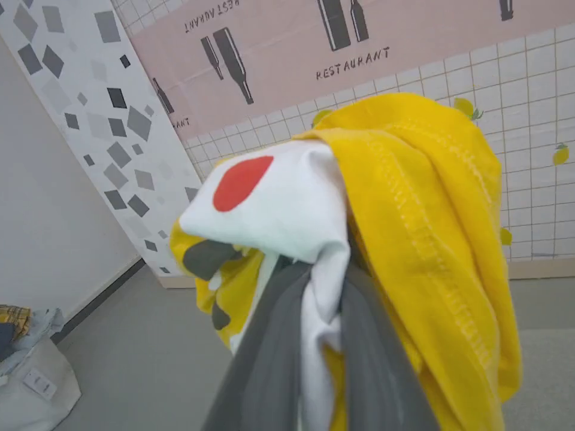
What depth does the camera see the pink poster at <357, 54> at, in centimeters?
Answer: approximately 61.6 centimeters
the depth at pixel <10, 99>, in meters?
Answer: approximately 1.239 meters
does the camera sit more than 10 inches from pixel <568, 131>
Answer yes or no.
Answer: yes
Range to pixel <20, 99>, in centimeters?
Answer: approximately 127.1 centimeters
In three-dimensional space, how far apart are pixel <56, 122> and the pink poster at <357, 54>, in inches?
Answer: approximately 42.8 inches
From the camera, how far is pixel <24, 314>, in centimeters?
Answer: approximately 92.2 centimeters
